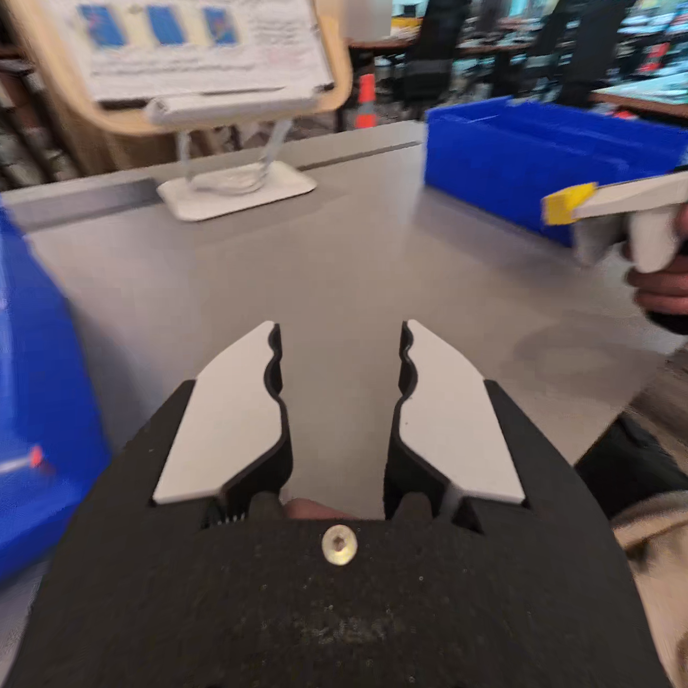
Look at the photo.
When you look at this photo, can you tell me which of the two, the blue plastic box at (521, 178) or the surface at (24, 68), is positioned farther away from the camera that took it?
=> the surface at (24, 68)
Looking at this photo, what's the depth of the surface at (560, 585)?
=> 4.7 cm
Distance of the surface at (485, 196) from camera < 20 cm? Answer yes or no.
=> no
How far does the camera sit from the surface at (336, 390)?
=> 23.1 cm
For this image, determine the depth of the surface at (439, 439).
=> 7.2 cm
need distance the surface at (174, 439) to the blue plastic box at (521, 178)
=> 47.4 cm
